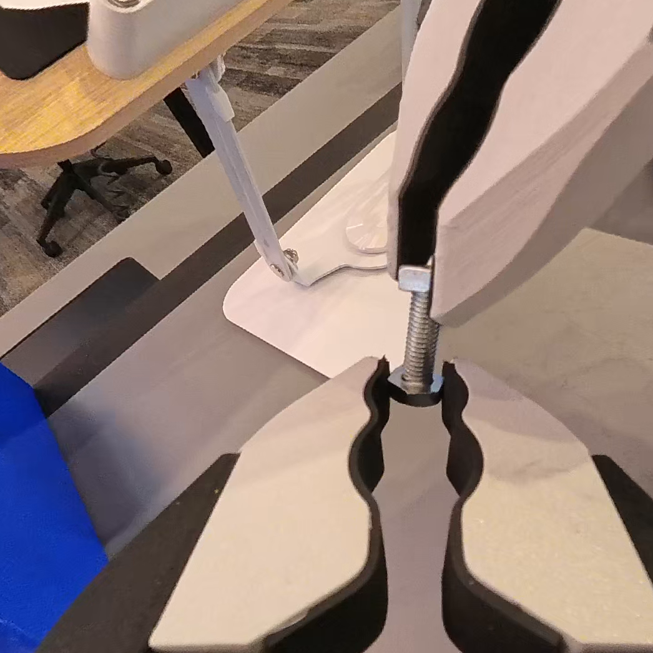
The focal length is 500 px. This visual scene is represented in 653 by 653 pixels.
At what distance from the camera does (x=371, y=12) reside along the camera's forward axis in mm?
3098

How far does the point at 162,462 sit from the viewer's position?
0.305m

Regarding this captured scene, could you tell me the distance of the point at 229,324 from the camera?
367 mm

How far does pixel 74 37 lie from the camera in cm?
19.8

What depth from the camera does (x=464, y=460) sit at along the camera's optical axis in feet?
0.306

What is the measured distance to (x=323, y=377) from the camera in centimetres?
29.4

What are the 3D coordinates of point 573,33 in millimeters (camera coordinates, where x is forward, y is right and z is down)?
(81, 39, -45)

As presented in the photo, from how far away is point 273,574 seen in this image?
6.9cm

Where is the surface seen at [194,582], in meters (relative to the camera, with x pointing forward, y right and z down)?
(0.070, -0.018, 0.036)

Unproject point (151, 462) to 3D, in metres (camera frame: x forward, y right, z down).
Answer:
(0.308, -0.099, 0.083)

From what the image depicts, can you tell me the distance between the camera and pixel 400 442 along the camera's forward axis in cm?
24.0

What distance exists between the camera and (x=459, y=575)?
0.064 metres
